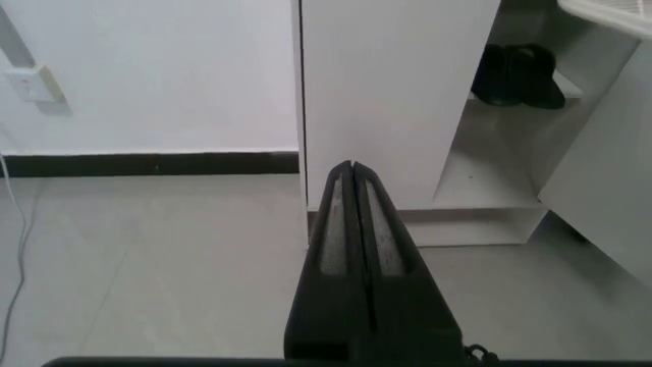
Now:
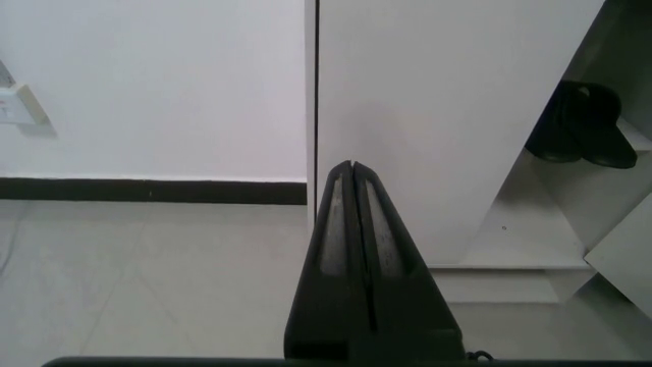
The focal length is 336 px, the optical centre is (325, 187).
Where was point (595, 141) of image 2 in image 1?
[532, 88]
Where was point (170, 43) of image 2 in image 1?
[175, 23]
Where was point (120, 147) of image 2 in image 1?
[129, 122]
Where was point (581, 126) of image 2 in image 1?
[522, 79]
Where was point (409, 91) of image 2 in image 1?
[373, 41]
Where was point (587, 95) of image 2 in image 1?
[528, 55]
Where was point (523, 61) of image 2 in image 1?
[458, 14]
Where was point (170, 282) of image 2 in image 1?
[180, 240]
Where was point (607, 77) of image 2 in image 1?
[548, 42]
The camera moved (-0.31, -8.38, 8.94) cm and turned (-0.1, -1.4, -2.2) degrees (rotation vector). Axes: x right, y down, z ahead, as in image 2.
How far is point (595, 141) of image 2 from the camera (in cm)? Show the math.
In image 1: (532, 88)
Lens distortion: small
With the camera's turn undone = (532, 88) rotated by (0.1, 1.4, 2.2) degrees = (547, 94)
Parallax in x = 547 - 595 = -48 px
Pixels from centre = 547 - 325 = 222 px
Depth = (focal length * move right - pixels from centre * move ahead) / parallax = (336 * (-0.31) - 222 * 8.94) / (-48) = (-104.16 - 1984.68) / (-48) = -2088.84 / (-48) = 43.5 cm
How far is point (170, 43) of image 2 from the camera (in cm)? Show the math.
In image 1: (175, 23)
Lens distortion: small
With the camera's turn undone = (175, 23) rotated by (0.1, 1.4, 2.2) degrees = (191, 19)
Parallax in y = 19 - 43 = -24 px
Pixels from centre = 19 - 187 = -168 px
Depth = (focal length * move down - pixels from centre * move ahead) / parallax = (336 * (-8.38) - (-168) * 8.94) / (-24) = (-2815.68 - (-1501.92)) / (-24) = -1313.76 / (-24) = 54.7 cm
